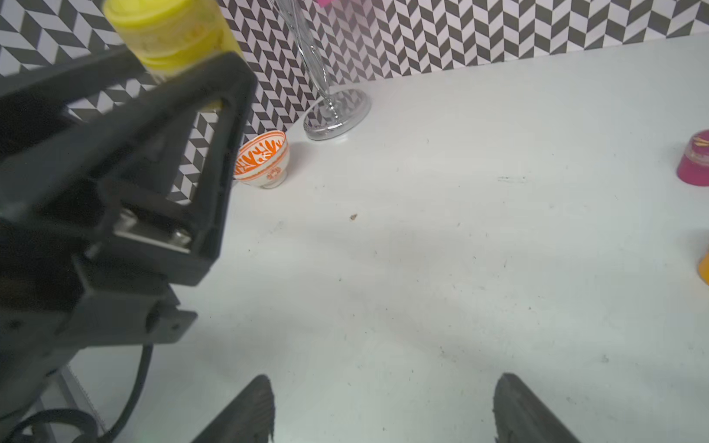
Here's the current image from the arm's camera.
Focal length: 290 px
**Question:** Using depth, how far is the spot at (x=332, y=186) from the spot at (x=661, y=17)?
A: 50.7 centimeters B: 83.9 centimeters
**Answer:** A

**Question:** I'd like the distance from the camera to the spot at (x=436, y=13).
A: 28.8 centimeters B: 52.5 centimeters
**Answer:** B

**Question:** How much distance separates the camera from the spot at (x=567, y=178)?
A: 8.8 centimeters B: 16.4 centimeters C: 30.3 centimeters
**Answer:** C

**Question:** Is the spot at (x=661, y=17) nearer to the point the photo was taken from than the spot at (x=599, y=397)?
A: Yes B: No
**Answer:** B

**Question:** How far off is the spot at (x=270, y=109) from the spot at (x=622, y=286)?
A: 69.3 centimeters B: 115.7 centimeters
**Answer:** A

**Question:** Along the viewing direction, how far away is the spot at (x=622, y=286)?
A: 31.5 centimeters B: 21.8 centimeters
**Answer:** B

